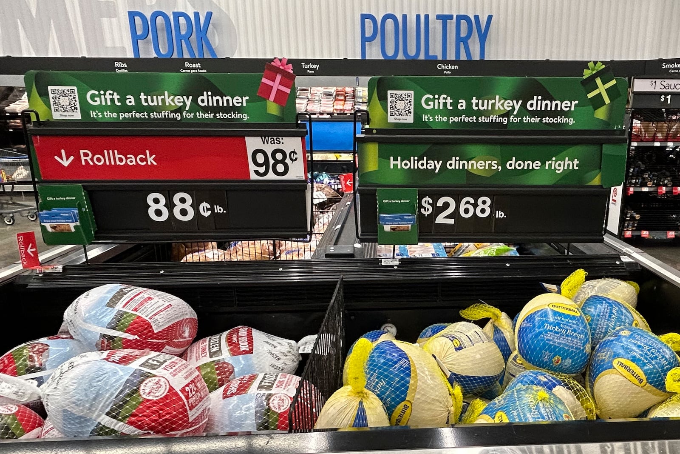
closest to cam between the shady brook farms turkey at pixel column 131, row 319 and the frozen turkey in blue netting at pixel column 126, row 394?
the frozen turkey in blue netting
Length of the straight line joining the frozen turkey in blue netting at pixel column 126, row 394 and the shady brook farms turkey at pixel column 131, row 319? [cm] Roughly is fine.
roughly 29 centimeters
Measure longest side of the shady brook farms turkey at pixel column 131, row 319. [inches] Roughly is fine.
roughly 13 inches
